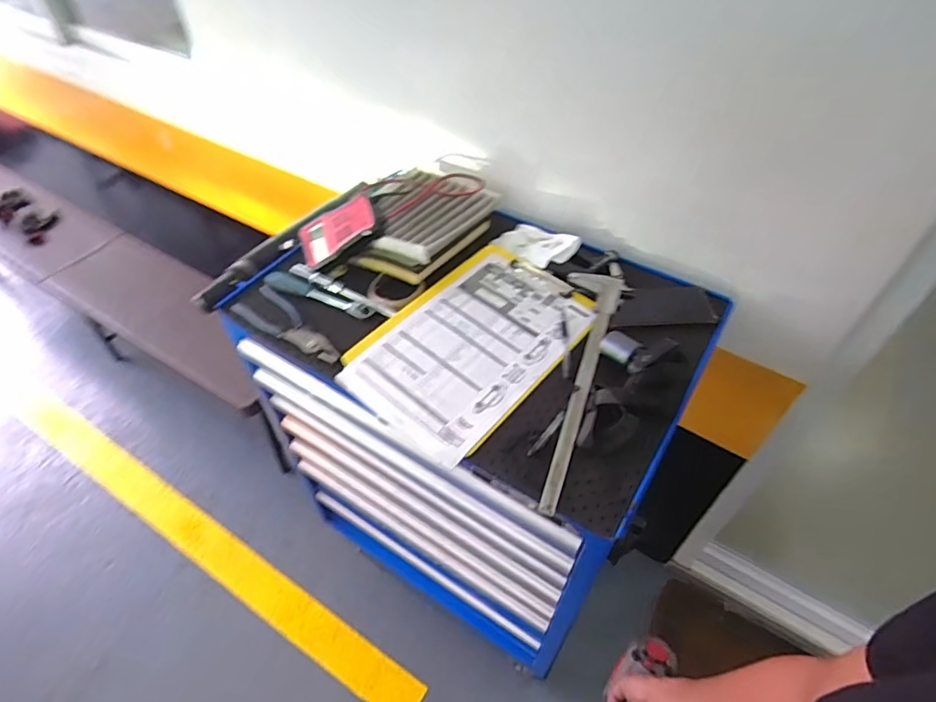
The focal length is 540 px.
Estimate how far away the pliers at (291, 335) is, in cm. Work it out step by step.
Opposite edges: (243, 304), (330, 364)
Real span across the view ≈ 15.8 cm
Apparent span = sqrt((330 - 243)^2 + (364 - 304)^2) = 106 px
Depth = focal length * real span / apparent span = 540 * 15.8 / 106 = 80.5 cm
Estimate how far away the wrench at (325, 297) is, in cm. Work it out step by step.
Opposite edges: (265, 277), (374, 313)
Real span across the view ≈ 18.0 cm
Apparent span = sqrt((374 - 265)^2 + (313 - 277)^2) = 115 px
Depth = focal length * real span / apparent span = 540 * 18.0 / 115 = 84.5 cm
